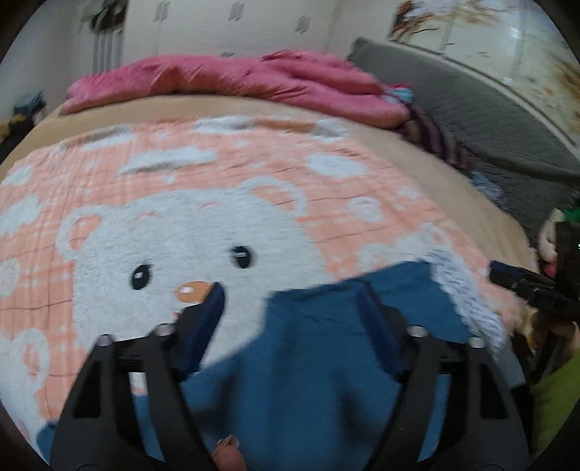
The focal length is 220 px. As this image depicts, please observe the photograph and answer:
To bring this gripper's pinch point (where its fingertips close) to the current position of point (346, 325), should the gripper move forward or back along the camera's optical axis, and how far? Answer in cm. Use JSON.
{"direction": "forward", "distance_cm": 6.7}

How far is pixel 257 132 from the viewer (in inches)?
18.83

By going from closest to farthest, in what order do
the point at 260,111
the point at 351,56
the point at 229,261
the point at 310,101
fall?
the point at 229,261
the point at 260,111
the point at 310,101
the point at 351,56

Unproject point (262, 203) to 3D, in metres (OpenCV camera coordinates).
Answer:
(-0.038, -0.039, 0.309)

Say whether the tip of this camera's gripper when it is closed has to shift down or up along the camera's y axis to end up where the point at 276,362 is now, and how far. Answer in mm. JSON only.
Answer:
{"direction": "down", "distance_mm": 71}

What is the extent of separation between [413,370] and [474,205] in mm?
801

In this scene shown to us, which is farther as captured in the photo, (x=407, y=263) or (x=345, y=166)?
(x=345, y=166)

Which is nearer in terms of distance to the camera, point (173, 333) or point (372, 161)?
point (173, 333)

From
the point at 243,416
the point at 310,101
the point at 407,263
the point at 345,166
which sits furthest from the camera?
the point at 310,101

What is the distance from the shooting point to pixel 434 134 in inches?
33.18

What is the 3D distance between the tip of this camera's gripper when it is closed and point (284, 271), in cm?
11.1

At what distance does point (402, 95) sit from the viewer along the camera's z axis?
47.26 inches

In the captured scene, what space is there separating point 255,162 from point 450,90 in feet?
4.76

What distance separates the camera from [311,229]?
29.5 centimetres

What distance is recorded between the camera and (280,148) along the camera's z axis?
44.3 cm

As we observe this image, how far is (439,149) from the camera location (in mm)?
836

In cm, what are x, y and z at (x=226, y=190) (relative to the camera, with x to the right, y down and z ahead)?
(-9.2, -6.0, 31.3)

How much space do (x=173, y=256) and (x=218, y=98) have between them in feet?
2.35

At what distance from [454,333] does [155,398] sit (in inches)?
11.83

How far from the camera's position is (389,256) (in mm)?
292

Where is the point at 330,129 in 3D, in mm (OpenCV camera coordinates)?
(113, -282, 569)

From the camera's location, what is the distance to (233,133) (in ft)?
1.48

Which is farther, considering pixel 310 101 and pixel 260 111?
pixel 310 101

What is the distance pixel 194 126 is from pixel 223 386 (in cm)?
49.7

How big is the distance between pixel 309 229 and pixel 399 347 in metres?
0.23

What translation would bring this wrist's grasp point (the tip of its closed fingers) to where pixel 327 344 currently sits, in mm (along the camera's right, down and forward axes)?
(34, 66, 50)

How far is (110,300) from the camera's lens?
158mm
